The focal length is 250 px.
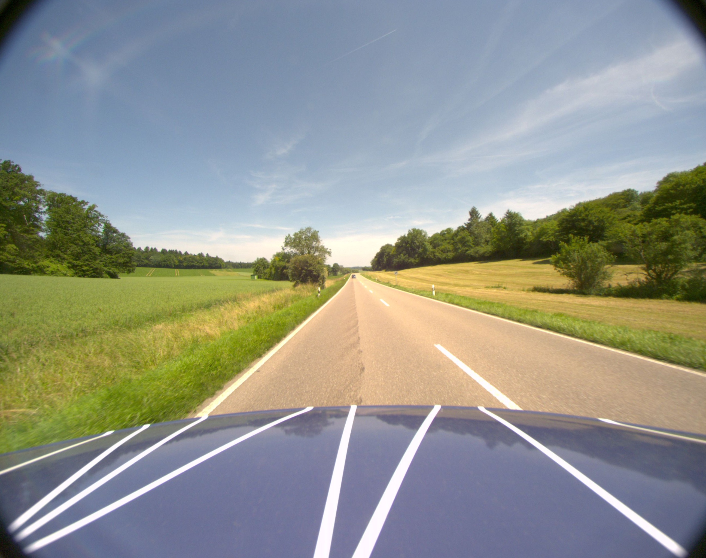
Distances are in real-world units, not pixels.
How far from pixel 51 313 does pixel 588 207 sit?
8903 centimetres

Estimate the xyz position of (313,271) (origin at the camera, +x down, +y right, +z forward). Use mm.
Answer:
(-1400, -5731, 34500)

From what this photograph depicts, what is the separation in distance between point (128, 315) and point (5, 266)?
284ft

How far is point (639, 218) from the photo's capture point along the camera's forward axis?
169ft

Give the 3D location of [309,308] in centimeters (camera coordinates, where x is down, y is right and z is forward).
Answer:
(141, -237, 1292)

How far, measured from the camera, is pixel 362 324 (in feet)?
29.0

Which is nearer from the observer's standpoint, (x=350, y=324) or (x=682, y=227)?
(x=350, y=324)

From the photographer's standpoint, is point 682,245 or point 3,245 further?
point 3,245

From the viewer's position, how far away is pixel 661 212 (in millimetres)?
46560

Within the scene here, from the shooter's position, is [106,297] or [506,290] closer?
[106,297]

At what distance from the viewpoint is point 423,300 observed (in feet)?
58.9

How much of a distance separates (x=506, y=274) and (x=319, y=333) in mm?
62490

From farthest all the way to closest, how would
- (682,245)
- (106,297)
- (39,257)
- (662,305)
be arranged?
(39,257) > (682,245) > (662,305) > (106,297)

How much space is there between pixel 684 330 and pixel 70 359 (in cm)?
2162

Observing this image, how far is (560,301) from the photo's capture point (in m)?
21.7

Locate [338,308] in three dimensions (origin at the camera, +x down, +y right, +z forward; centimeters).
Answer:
(149, -86, 1374)

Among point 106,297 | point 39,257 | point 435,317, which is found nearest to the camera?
point 435,317

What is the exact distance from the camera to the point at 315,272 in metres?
34.3

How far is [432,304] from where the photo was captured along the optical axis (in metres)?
15.1

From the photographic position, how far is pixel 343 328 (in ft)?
27.0

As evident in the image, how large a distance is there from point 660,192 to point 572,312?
58.9 m

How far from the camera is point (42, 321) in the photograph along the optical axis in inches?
388

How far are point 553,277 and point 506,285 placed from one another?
9574mm
